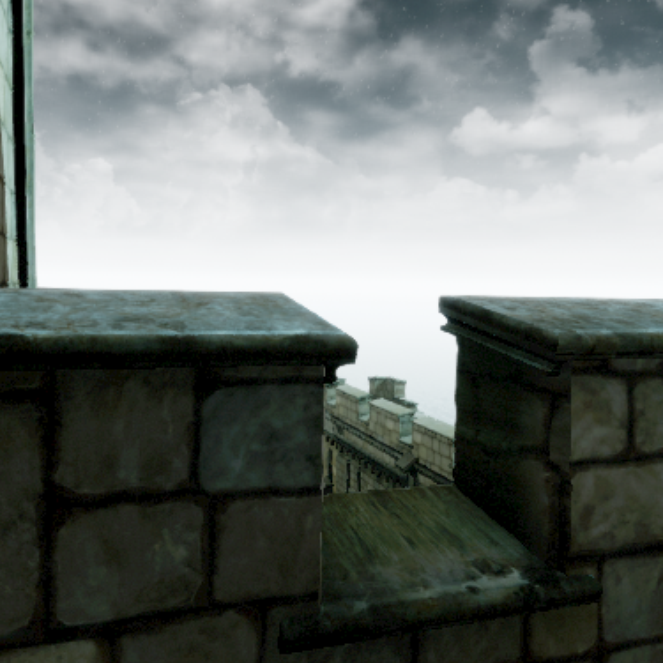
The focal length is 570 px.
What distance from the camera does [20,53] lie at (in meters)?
3.35

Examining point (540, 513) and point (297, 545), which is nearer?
point (297, 545)

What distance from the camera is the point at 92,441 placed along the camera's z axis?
1.46m

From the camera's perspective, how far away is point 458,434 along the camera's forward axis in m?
2.65

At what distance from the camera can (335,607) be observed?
1824mm

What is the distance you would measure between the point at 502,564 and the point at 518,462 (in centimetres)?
37

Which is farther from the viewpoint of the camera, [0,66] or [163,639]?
[0,66]

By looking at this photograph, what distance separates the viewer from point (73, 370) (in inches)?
56.0

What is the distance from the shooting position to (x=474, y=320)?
2.41 m

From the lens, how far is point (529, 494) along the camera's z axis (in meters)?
2.28

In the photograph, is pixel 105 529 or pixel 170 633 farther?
pixel 170 633

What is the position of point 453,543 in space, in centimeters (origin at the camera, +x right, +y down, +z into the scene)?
(42, 76, 225)

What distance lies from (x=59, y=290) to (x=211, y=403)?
2.52ft

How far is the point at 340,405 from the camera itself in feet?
81.0

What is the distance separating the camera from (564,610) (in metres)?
2.18

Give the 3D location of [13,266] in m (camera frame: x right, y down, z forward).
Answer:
(-2.32, -0.47, 3.77)

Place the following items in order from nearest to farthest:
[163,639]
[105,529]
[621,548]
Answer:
[105,529]
[163,639]
[621,548]

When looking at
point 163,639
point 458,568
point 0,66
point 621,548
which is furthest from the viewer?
point 0,66

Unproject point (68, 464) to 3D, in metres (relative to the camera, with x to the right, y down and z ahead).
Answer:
(-0.70, 0.35, 1.44)

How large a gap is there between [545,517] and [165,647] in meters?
1.37

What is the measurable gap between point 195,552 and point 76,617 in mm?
344

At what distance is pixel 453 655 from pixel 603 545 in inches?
26.4

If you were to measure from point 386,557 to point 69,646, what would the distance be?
1.07m
